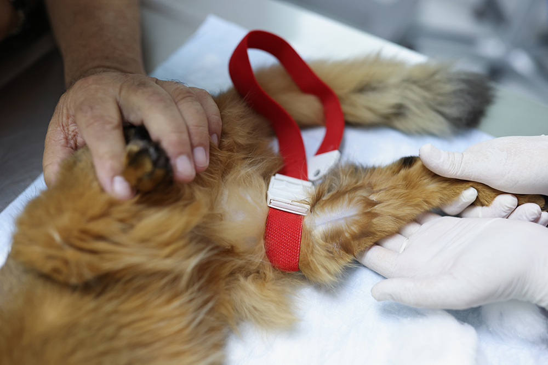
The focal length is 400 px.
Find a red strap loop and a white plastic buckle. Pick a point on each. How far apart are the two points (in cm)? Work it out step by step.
Red strap loop: at (286, 132), depth ≈ 31.0 cm
White plastic buckle: at (287, 193), depth ≈ 26.8 cm
Difference in the image plane ≈ 4.7 cm
Depth difference = 31.0 - 26.8 = 4.2 cm
Straight-line distance = √(difference in the image plane² + depth difference²) = √(4.7² + 4.2²) = 6.3 cm
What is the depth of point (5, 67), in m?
0.380
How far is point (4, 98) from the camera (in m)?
0.362
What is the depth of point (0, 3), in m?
0.358
